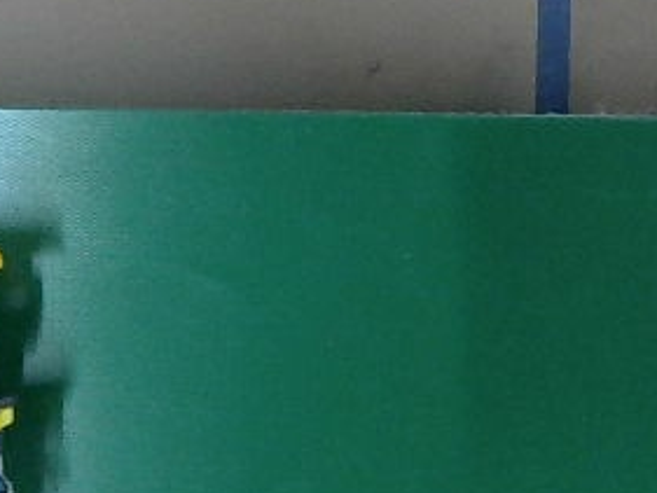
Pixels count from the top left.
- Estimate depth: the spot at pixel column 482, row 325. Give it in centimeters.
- 26.8 centimeters
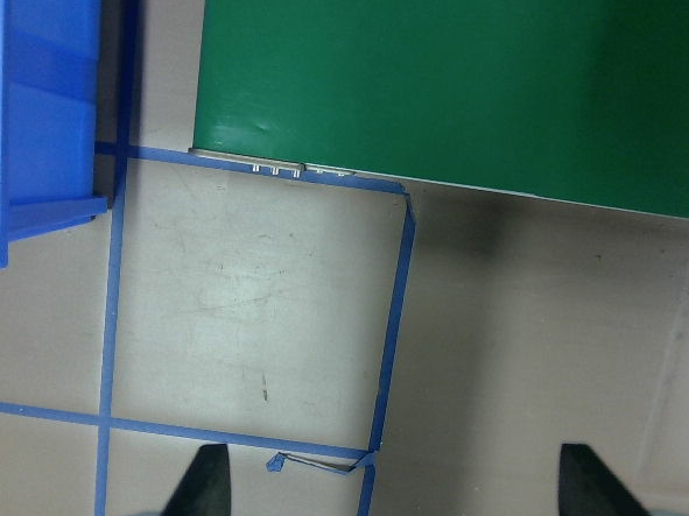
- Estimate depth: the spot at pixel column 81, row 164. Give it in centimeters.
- 41.7 centimeters
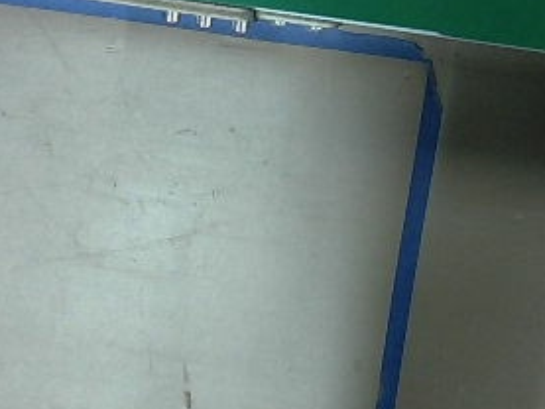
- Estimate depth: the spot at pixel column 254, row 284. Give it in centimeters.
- 46.9 centimeters
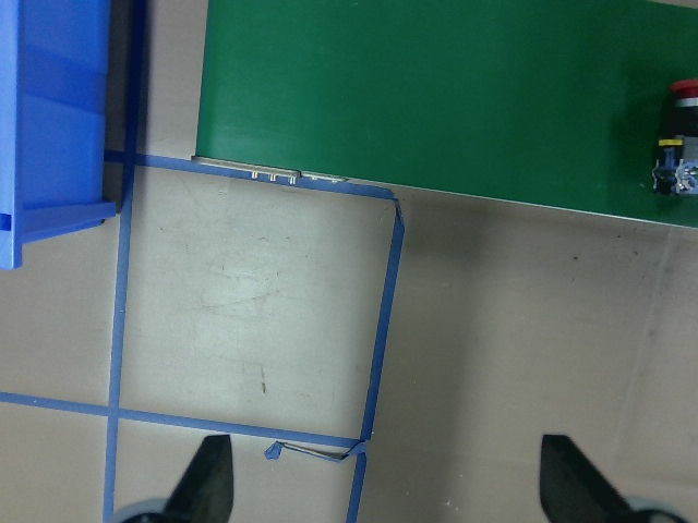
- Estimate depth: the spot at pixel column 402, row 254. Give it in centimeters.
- 45.3 centimeters
